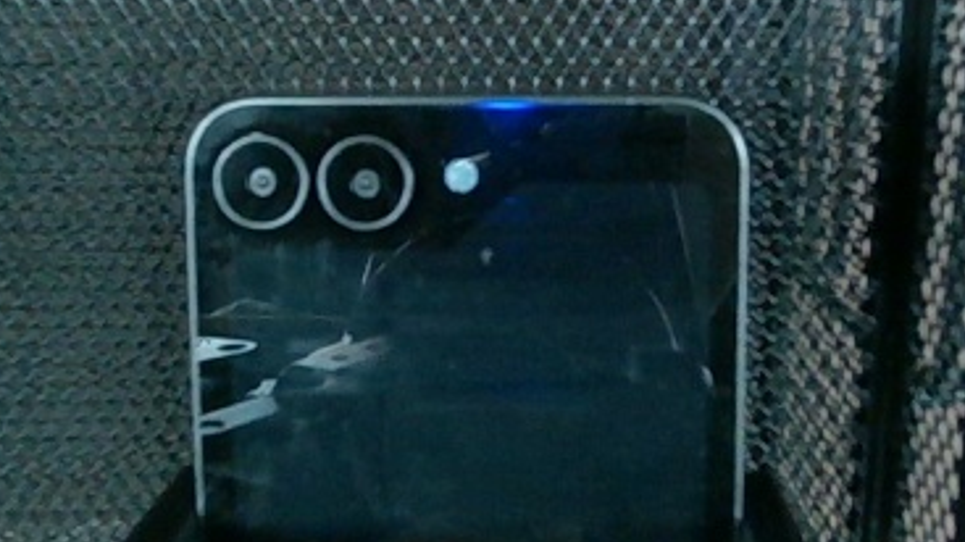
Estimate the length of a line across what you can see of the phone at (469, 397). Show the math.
True span ≈ 7.4 cm
Opposite edges: (193, 397), (742, 397)
Span in pixels = 742 - 193 = 549 px
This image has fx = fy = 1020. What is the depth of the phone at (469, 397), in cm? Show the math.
Distance from the camera = focal length * true span / span in pixels = 1020 * 7.4 / 549 = 13.7 cm
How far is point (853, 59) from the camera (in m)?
0.15
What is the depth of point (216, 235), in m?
0.13
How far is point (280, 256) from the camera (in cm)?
13.4
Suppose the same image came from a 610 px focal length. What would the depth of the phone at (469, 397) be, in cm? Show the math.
Distance from the camera = focal length * true span / span in pixels = 610 * 7.4 / 549 = 8.2 cm
